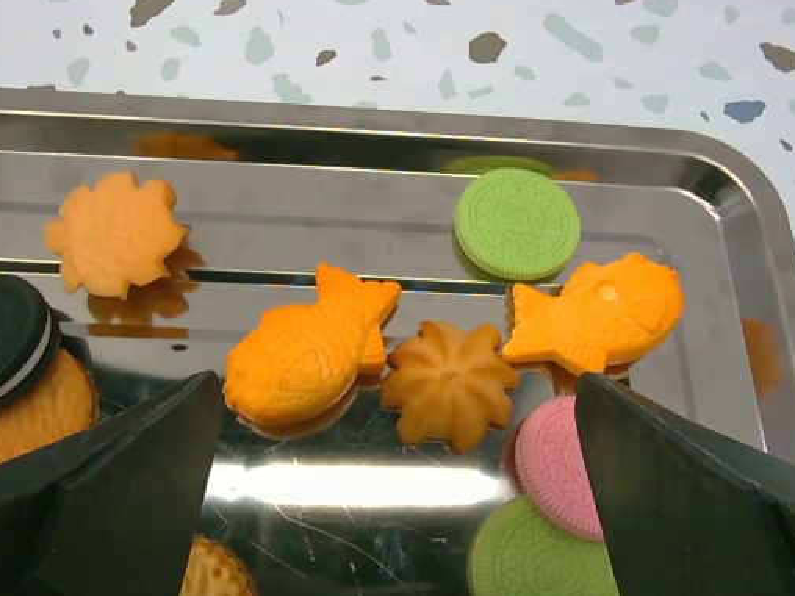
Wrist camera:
What lateral offset separates the tray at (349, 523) from the gripper's fingertips?
Left by 1.4 cm
